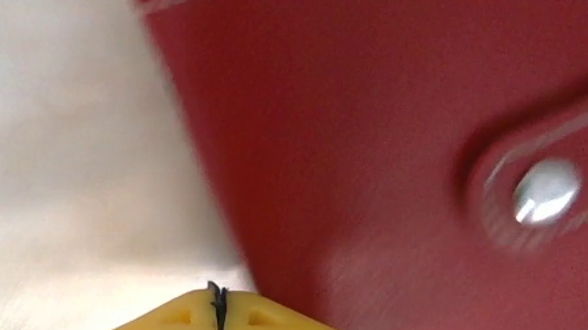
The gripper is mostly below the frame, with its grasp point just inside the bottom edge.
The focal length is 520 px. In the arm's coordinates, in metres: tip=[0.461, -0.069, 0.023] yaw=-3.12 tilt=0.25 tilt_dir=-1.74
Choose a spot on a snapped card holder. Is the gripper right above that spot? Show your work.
Snapped card holder: pixel (390, 106)
Spot straight below the gripper: (219, 282)
Error right in the picture ≈ 0.029 m
Error up in the picture ≈ 0.039 m
Picture right, in the arm's axes = (cos(yaw), sin(yaw)) = (cos(-3.12), sin(-3.12)) = (-1.000, -0.022)
Picture up, in the arm's axes = (-sin(yaw), cos(yaw)) = (0.022, -1.000)
Move = error right × picture right + error up × picture up = 0.029 × (-1.000, -0.022) + 0.039 × (0.022, -1.000) = (-0.028, -0.040) m
New position = tip + move = (0.461, -0.069) + (-0.028, -0.040) = (0.433, -0.109) m
Distance to move = √((-0.028)² + (-0.040)²) = 0.049 m
Lined up (within 0.02 m)? 0.049 ≥ 0.02, so no
